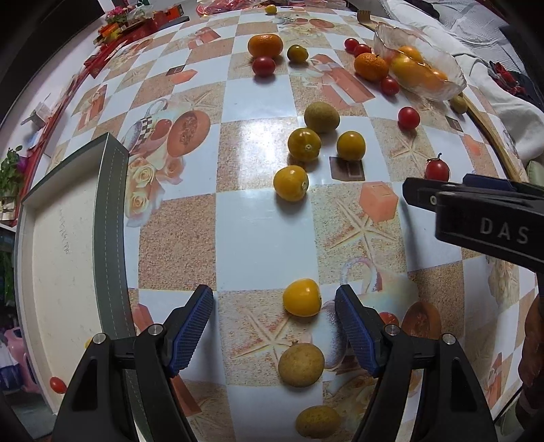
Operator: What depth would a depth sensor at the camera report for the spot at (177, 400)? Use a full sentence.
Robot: From the lens, the spot at (177, 400) is about 4.5 centimeters away.
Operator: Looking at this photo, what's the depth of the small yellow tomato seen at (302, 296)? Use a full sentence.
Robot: The camera is separated from the small yellow tomato seen at (302, 296) by 10.6 centimeters.
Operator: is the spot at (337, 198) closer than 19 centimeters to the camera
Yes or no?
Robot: yes
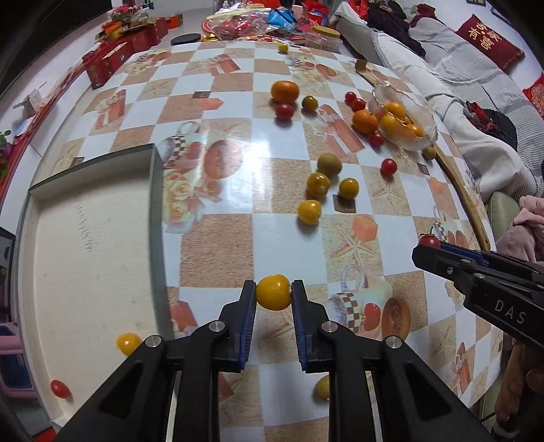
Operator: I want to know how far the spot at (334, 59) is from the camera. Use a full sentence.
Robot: The distance between the lens and the spot at (334, 59) is 34.5 centimeters.
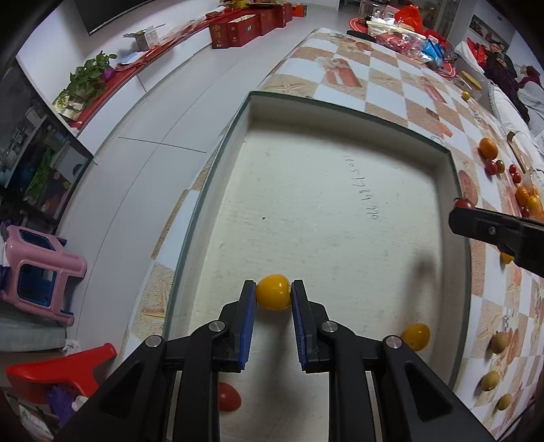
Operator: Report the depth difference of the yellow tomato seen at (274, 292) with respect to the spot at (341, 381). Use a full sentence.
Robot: How much farther the yellow tomato seen at (274, 292) is than the spot at (341, 381) from the camera: 6.3 centimeters.
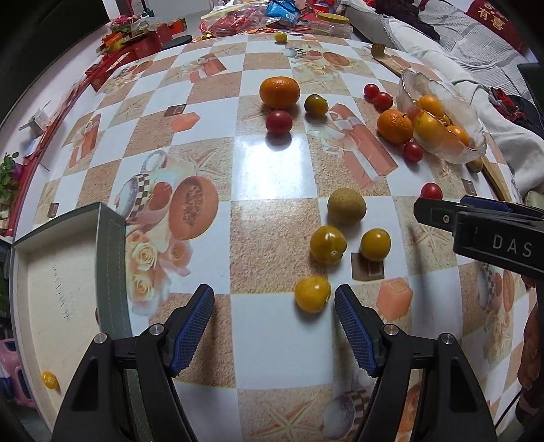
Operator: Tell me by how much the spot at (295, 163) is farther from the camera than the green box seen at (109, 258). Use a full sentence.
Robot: Relative to the camera, the spot at (295, 163) is deeper than the green box seen at (109, 258) by 4.7 centimeters.
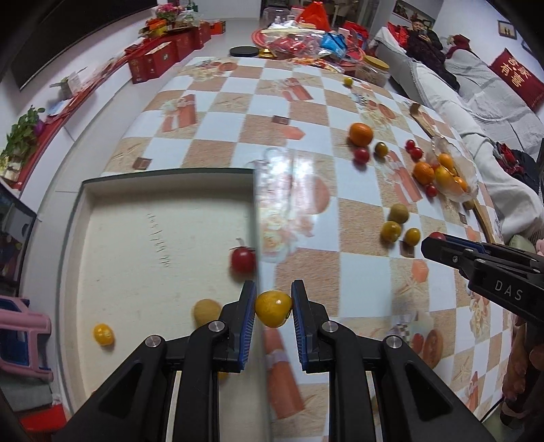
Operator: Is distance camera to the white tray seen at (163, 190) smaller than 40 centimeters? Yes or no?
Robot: yes
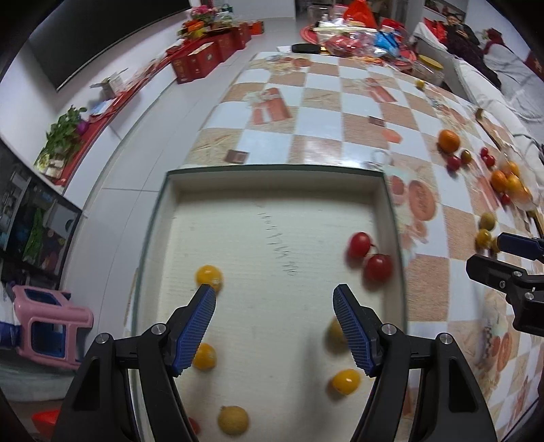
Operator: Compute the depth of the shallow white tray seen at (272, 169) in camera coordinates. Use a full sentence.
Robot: The camera is separated from the shallow white tray seen at (272, 169) by 18.0 centimeters.
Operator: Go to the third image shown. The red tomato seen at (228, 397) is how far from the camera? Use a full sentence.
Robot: The camera is separated from the red tomato seen at (228, 397) by 10.1 centimeters.
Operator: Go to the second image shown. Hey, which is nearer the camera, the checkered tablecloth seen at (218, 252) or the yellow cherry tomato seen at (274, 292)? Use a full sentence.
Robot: The checkered tablecloth seen at (218, 252) and the yellow cherry tomato seen at (274, 292) differ in depth, and the closer of them is the yellow cherry tomato.
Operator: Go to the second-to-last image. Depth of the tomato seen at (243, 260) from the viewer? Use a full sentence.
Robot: Along the camera's viewing axis, the tomato seen at (243, 260) is 17.5 centimeters out.
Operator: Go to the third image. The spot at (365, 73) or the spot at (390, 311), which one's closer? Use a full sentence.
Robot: Between the spot at (390, 311) and the spot at (365, 73), the lens is nearest to the spot at (390, 311).
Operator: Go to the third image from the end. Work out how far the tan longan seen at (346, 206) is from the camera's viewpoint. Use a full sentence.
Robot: The tan longan seen at (346, 206) lies at roughly 12.7 centimeters from the camera.
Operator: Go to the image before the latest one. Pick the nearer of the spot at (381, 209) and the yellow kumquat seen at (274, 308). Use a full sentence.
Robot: Between the spot at (381, 209) and the yellow kumquat seen at (274, 308), the one that comes first in depth is the yellow kumquat seen at (274, 308).
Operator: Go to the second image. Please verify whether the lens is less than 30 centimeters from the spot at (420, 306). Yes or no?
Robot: yes
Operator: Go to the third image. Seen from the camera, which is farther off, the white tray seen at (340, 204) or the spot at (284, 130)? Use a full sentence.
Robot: Out of the white tray seen at (340, 204) and the spot at (284, 130), the one further from the camera is the spot at (284, 130).
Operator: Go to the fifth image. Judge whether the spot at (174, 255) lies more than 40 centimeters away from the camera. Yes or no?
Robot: no
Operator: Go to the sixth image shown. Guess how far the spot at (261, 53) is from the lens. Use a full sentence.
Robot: The distance from the camera to the spot at (261, 53) is 36.8 centimeters.
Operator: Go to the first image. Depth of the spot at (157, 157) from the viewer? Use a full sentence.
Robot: The estimated depth of the spot at (157, 157) from the camera is 15.3 centimeters.
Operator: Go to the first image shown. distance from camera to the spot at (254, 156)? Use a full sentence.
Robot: The scene depth at the spot at (254, 156) is 14.6 centimeters.
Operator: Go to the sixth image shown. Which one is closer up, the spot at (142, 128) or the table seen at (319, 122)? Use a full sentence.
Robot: For the spot at (142, 128) versus the table seen at (319, 122), closer to the camera is the table seen at (319, 122).
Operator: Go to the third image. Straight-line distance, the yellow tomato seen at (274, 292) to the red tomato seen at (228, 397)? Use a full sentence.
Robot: The estimated distance from the red tomato seen at (228, 397) to the yellow tomato seen at (274, 292) is 7.8 centimeters.
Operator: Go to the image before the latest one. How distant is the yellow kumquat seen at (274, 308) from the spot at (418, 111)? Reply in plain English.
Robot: Straight-line distance, the spot at (418, 111) to the yellow kumquat seen at (274, 308): 58.2 centimeters.
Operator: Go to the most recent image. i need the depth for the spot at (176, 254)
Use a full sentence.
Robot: The spot at (176, 254) has a depth from the camera of 18.5 centimeters.
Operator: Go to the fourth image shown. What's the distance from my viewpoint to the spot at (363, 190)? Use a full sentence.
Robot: The depth of the spot at (363, 190) is 15.4 centimeters.
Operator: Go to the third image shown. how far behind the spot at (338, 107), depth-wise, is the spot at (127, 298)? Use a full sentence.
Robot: From the viewpoint, the spot at (127, 298) is farther than the spot at (338, 107) by approximately 52.4 centimeters.
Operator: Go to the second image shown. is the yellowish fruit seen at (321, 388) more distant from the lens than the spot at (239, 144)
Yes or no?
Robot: no
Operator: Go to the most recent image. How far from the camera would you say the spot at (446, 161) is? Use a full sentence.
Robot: The camera's distance to the spot at (446, 161) comes out to 21.3 centimeters.
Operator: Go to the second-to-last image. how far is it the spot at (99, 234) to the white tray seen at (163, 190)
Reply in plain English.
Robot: Straight-line distance, the spot at (99, 234) to the white tray seen at (163, 190): 9.4 centimeters.
